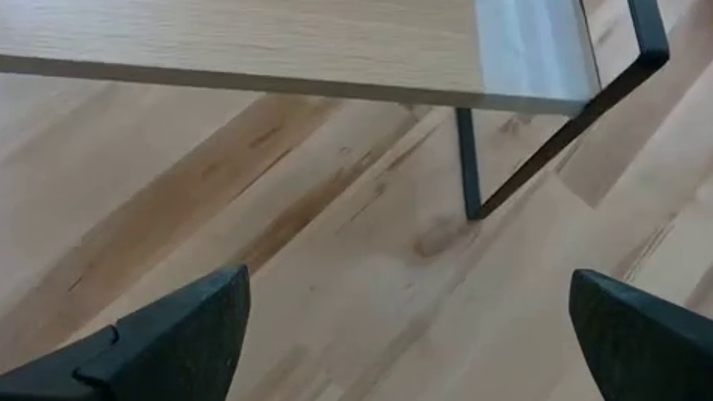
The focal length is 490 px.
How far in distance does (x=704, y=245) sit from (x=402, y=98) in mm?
293

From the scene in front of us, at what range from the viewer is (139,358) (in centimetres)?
6.6

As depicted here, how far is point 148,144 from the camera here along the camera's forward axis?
0.319 metres

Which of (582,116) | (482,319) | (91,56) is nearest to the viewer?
(91,56)

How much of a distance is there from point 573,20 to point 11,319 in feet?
1.070

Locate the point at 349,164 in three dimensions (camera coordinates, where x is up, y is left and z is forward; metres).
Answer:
(0.024, 0.004, 0.331)

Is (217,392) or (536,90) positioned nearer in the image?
(217,392)

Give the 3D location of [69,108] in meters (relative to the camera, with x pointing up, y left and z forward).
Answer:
(0.059, 0.185, 0.321)

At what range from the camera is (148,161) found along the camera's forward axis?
315 millimetres

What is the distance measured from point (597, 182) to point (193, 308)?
0.339 metres

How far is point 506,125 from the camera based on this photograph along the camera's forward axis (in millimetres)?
357

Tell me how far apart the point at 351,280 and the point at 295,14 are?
0.169 meters

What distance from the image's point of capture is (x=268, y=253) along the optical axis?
0.304m

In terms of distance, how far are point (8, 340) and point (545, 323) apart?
316 millimetres

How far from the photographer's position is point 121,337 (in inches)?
2.79

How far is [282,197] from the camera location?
12.51 inches

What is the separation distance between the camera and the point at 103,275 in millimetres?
288

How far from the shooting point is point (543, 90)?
0.190 meters

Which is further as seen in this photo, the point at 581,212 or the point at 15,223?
the point at 581,212

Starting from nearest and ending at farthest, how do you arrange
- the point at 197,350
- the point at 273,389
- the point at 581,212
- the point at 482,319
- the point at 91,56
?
the point at 197,350, the point at 91,56, the point at 273,389, the point at 482,319, the point at 581,212

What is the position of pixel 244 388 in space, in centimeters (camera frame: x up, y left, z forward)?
(-10.7, 6.3, 27.6)

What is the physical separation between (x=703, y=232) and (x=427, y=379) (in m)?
0.237

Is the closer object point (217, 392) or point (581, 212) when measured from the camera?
point (217, 392)
